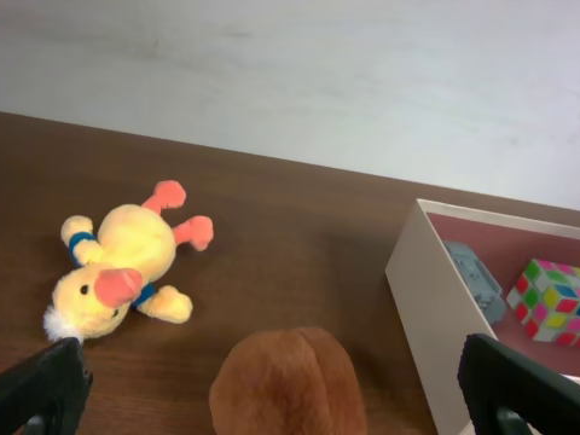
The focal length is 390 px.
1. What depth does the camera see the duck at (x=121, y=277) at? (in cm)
26 centimetres
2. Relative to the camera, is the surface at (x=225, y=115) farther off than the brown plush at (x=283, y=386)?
yes
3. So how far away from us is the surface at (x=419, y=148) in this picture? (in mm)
632 millimetres
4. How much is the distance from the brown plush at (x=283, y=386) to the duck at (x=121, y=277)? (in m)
0.13 metres
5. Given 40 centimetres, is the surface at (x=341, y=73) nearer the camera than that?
no
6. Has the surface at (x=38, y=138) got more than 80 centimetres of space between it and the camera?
no
